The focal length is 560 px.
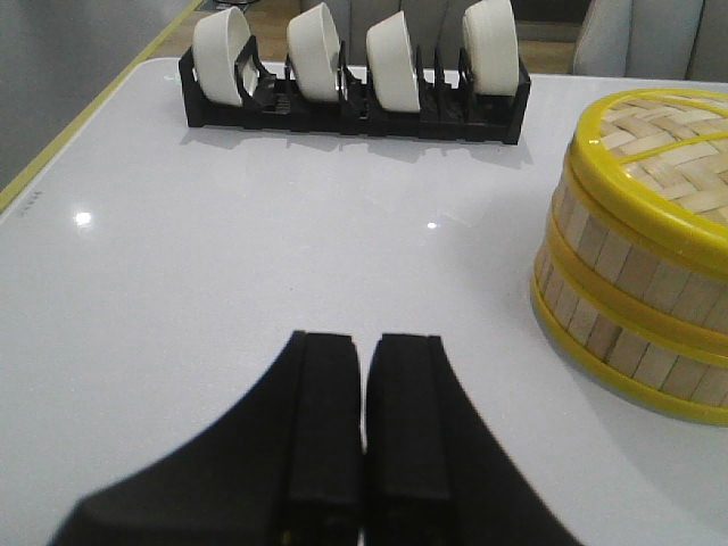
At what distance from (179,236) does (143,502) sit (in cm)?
47.2

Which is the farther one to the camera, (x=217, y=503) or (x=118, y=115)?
(x=118, y=115)

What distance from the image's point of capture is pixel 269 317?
436 millimetres

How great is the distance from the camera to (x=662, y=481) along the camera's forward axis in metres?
0.345

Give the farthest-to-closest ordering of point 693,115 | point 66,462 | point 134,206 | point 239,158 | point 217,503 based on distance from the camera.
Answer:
point 239,158 > point 134,206 > point 693,115 > point 66,462 > point 217,503

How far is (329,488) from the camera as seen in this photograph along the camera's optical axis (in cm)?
7.5

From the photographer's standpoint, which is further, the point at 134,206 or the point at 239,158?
the point at 239,158

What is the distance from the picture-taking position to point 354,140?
2.194 ft

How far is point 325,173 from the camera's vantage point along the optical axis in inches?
23.91

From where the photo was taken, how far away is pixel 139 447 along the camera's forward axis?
1.142ft

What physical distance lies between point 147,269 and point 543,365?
12.96 inches

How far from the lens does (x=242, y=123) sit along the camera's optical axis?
67.2cm

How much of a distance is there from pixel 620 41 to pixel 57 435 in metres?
0.977

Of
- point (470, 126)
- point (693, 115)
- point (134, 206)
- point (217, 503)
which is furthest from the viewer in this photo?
point (470, 126)

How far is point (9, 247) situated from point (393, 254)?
13.19 inches

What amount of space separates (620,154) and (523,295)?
15.1 centimetres

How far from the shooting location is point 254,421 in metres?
0.085

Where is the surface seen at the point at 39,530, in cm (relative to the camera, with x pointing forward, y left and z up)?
(30.7, 17.9, -15.5)

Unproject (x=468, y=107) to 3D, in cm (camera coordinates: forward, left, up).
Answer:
(68.4, -12.6, 17.2)

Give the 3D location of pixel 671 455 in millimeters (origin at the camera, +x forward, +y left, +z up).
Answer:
(360, -196, -133)

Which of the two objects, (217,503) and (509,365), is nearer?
(217,503)

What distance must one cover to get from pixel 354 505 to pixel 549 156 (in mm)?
640

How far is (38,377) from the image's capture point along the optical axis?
38.5 centimetres
